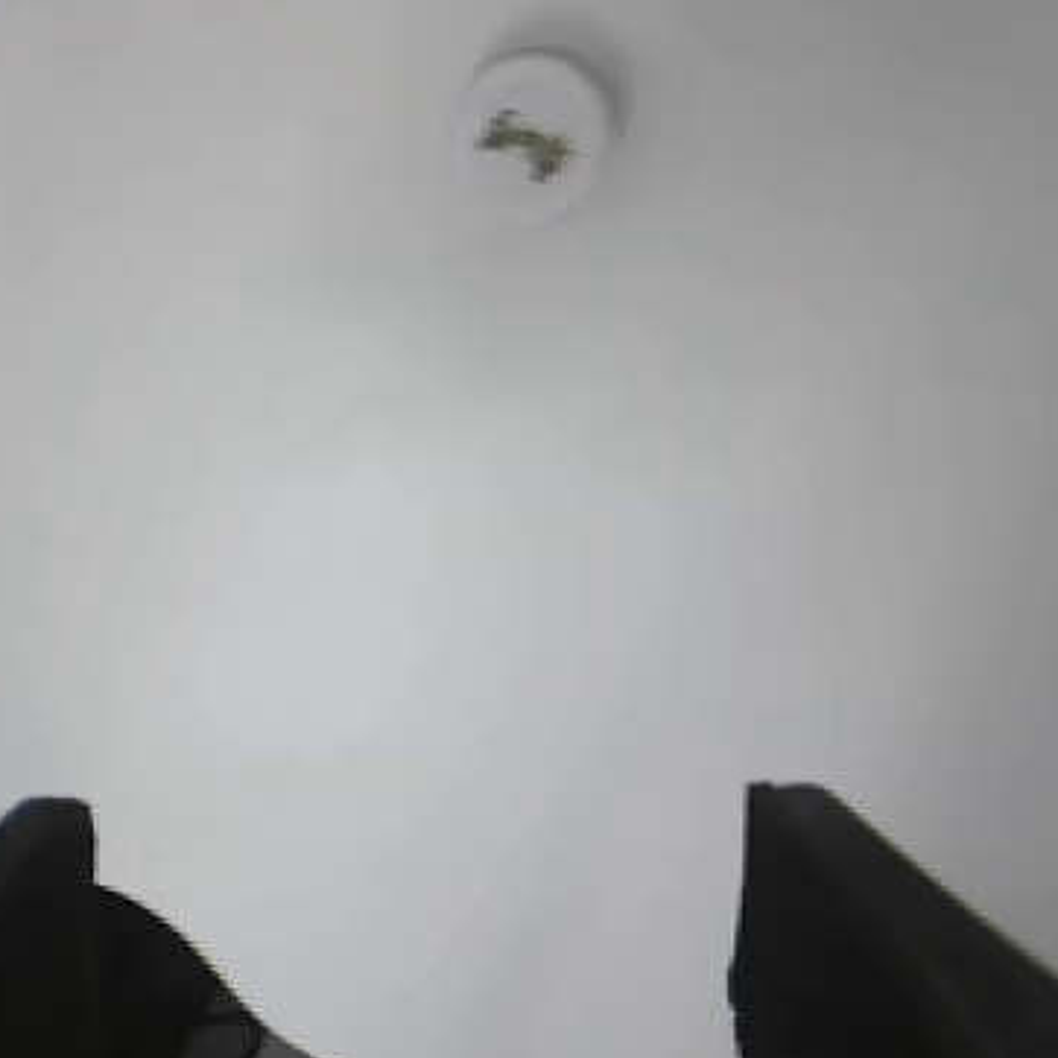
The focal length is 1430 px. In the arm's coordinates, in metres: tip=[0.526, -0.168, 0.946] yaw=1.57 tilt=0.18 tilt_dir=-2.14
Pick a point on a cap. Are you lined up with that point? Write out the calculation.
Cap: pixel (536, 127)
Going straight down, the gripper lands at: (528, 455)
Error right in the picture ≈ 0.000 m
Error up in the picture ≈ 0.060 m
Picture right, in the arm's axes = (cos(yaw), sin(yaw)) = (cos(1.57), sin(1.57)) = (0.001, 1.000)
Picture up, in the arm's axes = (-sin(yaw), cos(yaw)) = (-1.000, 0.001)
Move = error right × picture right + error up × picture up = 0.000 × (0.001, 1.000) + 0.060 × (-1.000, 0.001) = (-0.060, 0.000) m
New position = tip + move = (0.526, -0.168) + (-0.060, 0.000) = (0.466, -0.168) m
Distance to move = √((-0.060)² + 0.000²) = 0.060 m
Lined up (within 0.02 m)? 0.060 ≥ 0.02, so no
